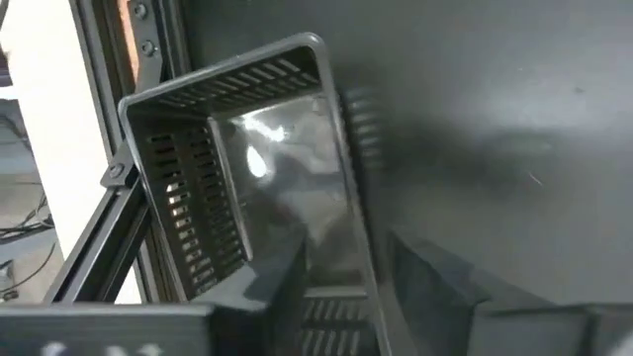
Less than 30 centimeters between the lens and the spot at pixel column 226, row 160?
yes
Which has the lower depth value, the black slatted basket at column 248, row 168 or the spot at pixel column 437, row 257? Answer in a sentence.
Out of the black slatted basket at column 248, row 168 and the spot at pixel column 437, row 257, closest to the camera is the spot at pixel column 437, row 257.
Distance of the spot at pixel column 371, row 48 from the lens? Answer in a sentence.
The z-distance from the camera to the spot at pixel column 371, row 48 is 16.7 centimeters.
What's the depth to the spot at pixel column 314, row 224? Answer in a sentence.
The spot at pixel column 314, row 224 lies at roughly 20.5 centimeters from the camera.
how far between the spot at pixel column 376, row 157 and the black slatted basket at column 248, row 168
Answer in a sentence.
Between the spot at pixel column 376, row 157 and the black slatted basket at column 248, row 168, the distance is 8.3 centimeters.
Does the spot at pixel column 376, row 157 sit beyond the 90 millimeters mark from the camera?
yes
